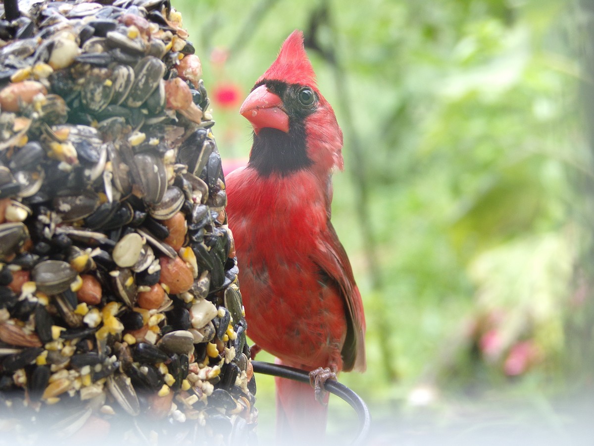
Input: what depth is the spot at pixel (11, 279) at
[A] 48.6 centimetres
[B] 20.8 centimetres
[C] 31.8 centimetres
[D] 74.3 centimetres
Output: [C]
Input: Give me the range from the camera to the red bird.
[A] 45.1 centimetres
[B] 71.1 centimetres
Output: [A]
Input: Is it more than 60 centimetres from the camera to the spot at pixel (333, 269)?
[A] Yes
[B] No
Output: [B]
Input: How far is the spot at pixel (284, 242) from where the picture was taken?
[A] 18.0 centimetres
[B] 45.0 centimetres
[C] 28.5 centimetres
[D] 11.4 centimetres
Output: [B]
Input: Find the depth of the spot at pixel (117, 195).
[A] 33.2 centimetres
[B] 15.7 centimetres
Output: [A]
